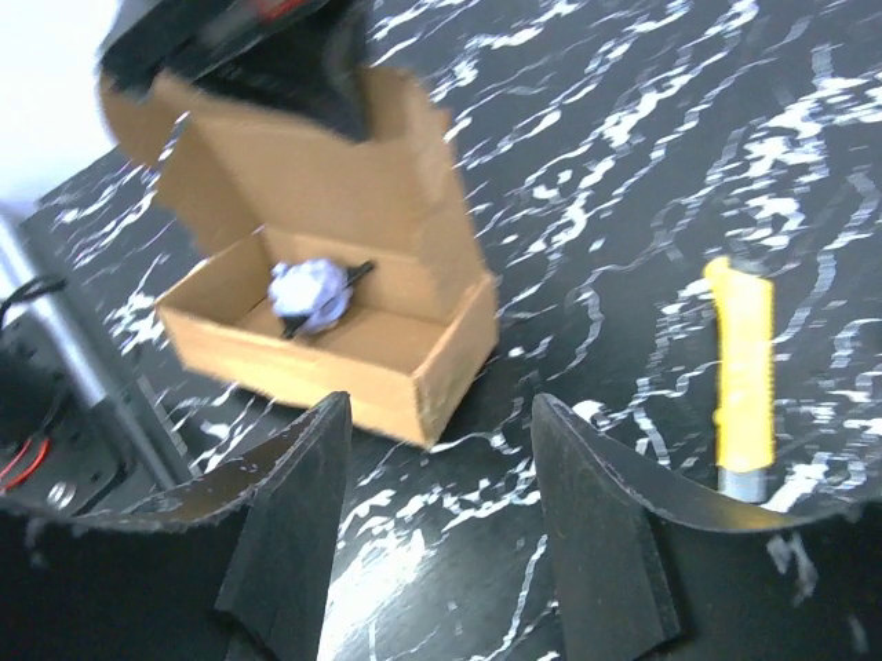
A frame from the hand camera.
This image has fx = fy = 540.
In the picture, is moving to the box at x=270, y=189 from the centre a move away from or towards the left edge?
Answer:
towards
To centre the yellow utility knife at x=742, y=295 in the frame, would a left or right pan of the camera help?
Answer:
right
